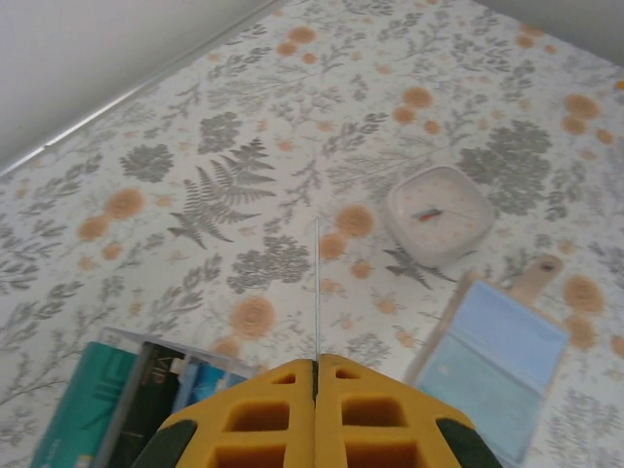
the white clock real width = 9.6 cm
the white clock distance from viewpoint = 38.2 cm
